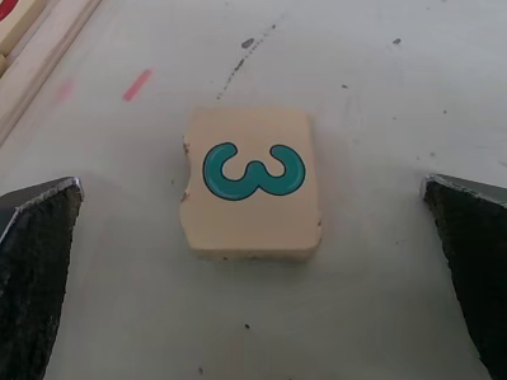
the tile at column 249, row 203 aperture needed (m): 0.026
